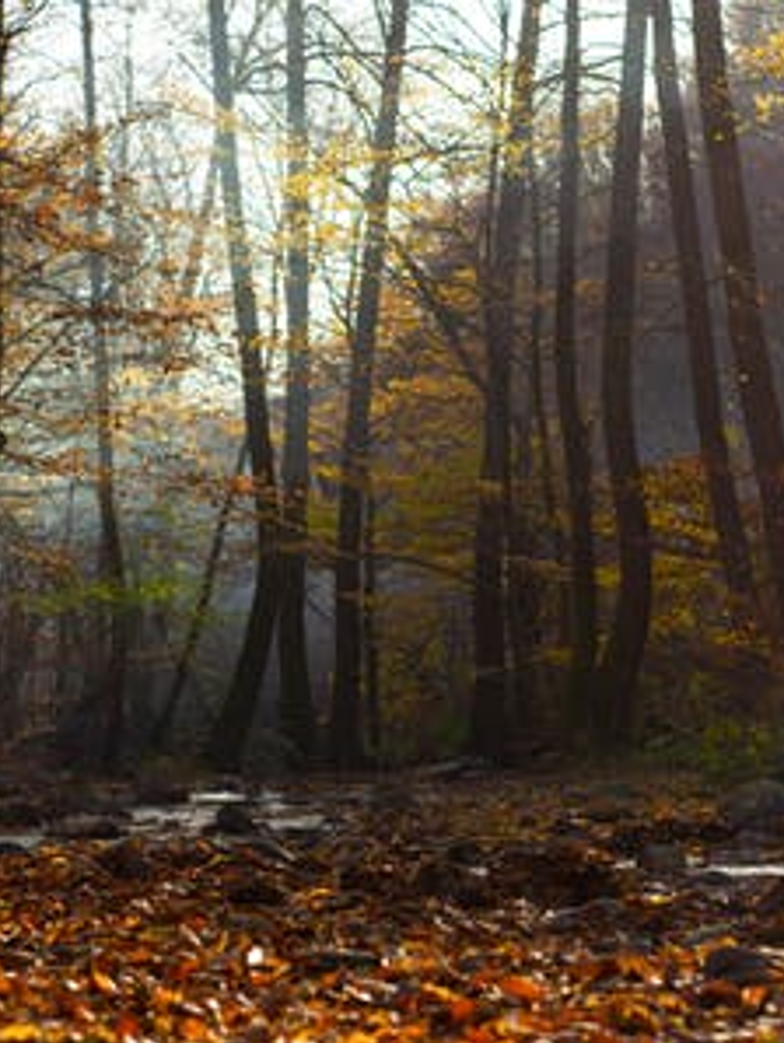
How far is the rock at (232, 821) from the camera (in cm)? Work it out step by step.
Endpoints: (208, 823), (261, 826)
Actual span ≈ 31.7 cm
Span in pixels = √((261 - 208)² + (826 - 823)²) = 53 px
Focal length ≈ 1850 px
Distance from the camera = focal length · actual span / span in pixels = 1850 · 31.7 / 53 = 1106.5 cm
